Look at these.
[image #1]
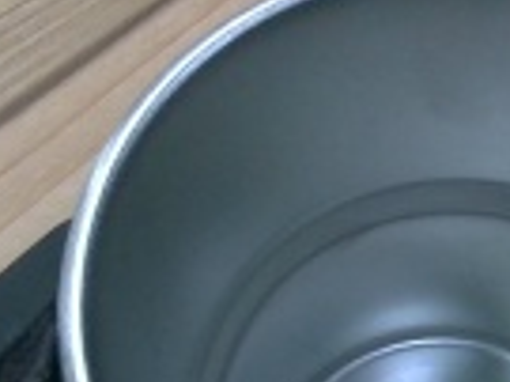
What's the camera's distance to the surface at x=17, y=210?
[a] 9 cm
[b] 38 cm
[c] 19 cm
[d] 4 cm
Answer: [c]
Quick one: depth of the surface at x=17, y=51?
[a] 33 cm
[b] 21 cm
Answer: [b]
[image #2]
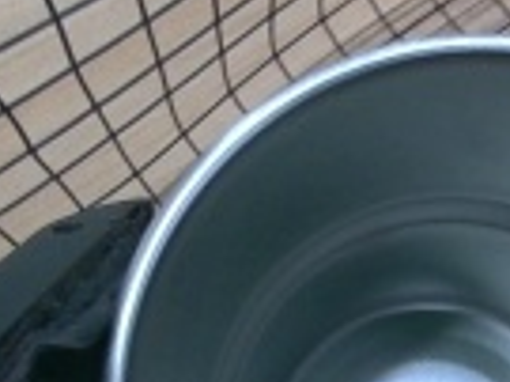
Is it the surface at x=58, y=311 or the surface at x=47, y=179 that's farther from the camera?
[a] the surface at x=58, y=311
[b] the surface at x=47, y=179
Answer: [b]
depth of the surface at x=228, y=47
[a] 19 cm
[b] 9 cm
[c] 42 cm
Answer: [a]
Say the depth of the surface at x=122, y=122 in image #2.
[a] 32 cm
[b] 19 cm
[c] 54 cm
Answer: [b]
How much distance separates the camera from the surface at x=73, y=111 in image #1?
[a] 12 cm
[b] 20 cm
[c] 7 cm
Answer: [b]
